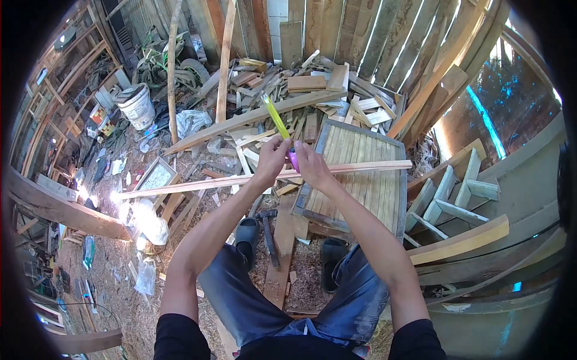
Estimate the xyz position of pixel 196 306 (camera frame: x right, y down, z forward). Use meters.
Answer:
(-0.151, 0.194, 0.218)

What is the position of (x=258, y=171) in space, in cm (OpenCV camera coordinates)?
(-6.4, -2.8, 36.2)

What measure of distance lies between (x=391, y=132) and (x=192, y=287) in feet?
3.08

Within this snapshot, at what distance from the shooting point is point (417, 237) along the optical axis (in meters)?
0.77

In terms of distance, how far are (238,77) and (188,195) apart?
82.7 cm

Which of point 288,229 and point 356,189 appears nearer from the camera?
point 356,189

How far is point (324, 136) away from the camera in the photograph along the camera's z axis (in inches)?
24.78

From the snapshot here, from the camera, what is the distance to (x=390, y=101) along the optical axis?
104.3 centimetres

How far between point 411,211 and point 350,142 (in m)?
0.43

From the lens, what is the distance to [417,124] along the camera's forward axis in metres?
0.91

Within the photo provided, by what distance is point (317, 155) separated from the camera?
1.286ft

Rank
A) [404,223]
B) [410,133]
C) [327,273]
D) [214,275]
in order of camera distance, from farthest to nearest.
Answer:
[410,133], [327,273], [404,223], [214,275]

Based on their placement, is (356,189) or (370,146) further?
(370,146)

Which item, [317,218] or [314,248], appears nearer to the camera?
[317,218]

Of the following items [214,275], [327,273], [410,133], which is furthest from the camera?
[410,133]

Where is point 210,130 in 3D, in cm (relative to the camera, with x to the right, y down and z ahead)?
(-46.9, -32.2, 97.2)

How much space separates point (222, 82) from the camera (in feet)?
3.17

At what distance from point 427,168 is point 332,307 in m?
1.16

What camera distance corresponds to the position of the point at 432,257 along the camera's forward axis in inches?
18.15

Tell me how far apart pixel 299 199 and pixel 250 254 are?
1.304 ft

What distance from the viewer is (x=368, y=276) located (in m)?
0.33

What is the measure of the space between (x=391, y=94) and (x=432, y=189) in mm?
786

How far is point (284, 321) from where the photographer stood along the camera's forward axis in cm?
40.5
